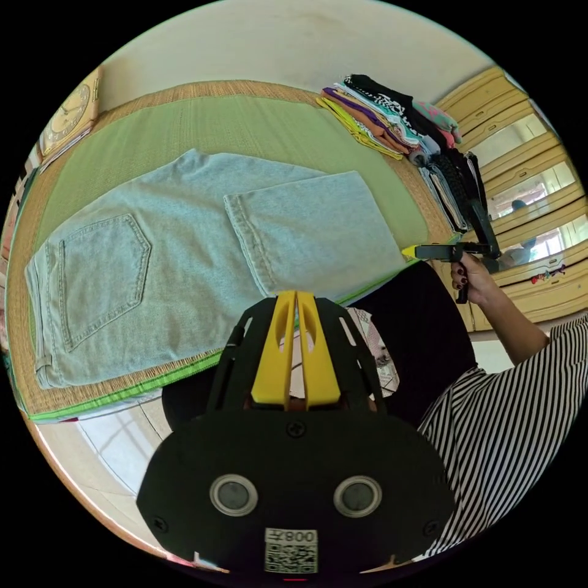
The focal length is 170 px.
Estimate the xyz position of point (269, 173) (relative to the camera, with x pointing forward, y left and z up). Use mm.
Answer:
(326, 63, 287)

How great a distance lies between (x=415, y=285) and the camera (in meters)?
0.431

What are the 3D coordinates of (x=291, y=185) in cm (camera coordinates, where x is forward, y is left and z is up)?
(32.7, 1.1, 24.9)

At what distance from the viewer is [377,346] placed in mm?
1151

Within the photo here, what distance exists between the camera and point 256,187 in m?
0.312

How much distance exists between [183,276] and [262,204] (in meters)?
0.195

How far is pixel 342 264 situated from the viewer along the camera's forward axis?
0.324 m

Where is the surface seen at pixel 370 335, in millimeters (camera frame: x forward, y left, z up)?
(1146, -528, -255)

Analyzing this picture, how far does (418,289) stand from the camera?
0.423 metres

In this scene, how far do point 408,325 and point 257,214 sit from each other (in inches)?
18.11

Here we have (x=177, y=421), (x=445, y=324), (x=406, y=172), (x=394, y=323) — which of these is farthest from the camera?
(x=406, y=172)

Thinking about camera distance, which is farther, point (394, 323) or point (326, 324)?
point (394, 323)

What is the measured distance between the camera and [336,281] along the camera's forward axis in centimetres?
31.2

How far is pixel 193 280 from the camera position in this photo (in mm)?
239

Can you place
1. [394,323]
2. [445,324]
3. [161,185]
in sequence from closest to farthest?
[161,185] < [445,324] < [394,323]

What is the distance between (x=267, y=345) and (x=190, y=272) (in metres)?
0.230

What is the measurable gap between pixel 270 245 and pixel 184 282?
6.04 inches

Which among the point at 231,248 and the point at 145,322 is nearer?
the point at 145,322

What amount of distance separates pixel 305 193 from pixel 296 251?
0.149 meters

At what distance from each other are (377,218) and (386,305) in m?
0.255

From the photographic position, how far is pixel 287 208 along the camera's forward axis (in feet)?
1.021

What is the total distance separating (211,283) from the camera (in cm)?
24.9

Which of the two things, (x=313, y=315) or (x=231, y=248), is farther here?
(x=231, y=248)
